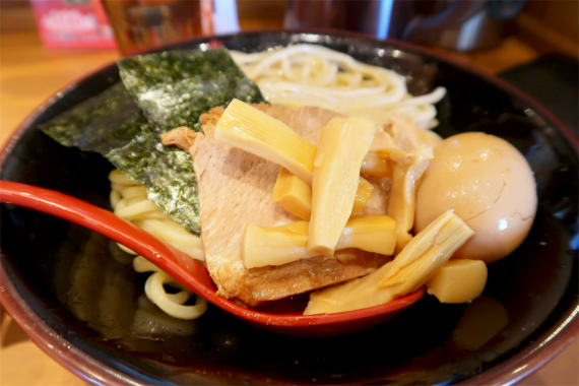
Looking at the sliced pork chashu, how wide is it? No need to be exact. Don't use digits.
Eighty-one millimetres.

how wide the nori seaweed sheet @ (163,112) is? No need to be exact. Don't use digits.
Sixty-nine millimetres.

